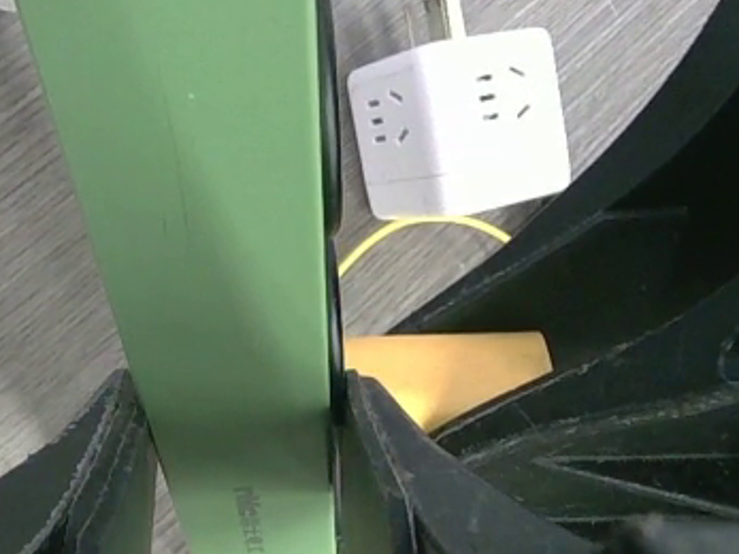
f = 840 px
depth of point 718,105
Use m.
0.149 m.
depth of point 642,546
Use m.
0.037 m.
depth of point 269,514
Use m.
0.148 m.
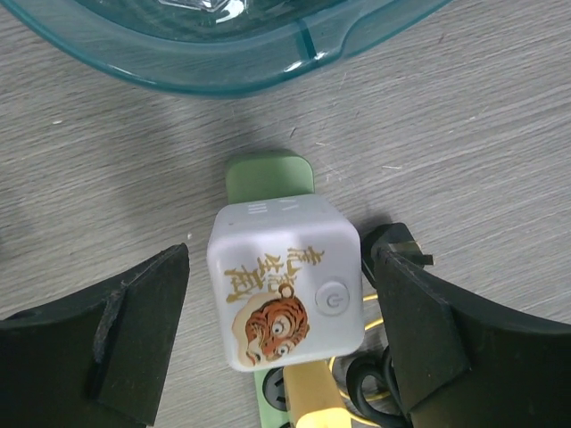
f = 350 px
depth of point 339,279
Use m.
0.129 m.
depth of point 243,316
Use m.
0.127 m.
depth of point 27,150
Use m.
0.182 m.
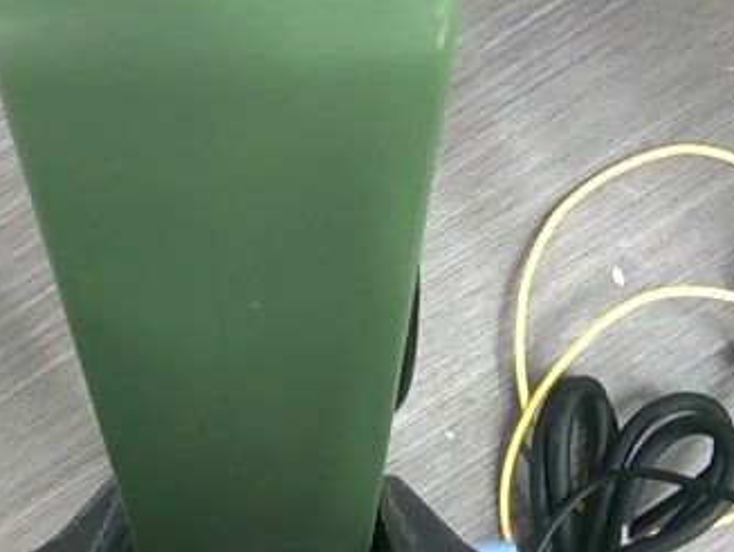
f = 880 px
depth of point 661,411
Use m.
0.298 m.
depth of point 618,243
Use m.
0.317 m.
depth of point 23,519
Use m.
0.276 m.
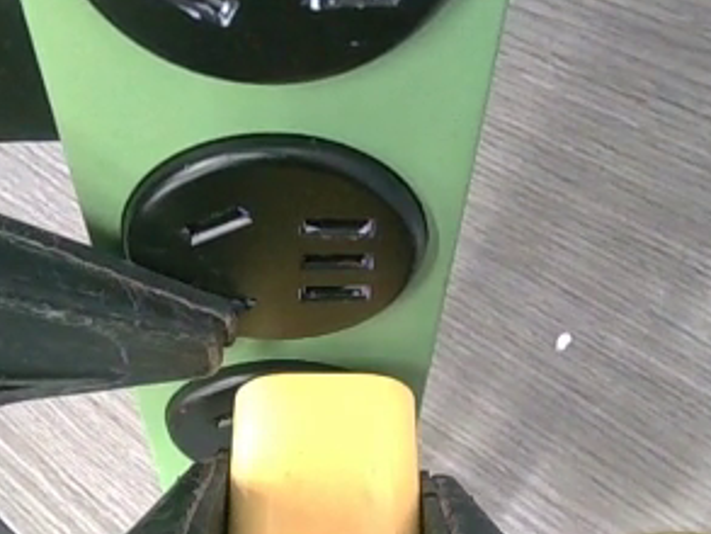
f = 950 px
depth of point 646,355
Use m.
0.262 m.
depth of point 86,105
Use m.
0.103 m.
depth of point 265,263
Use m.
0.120 m.
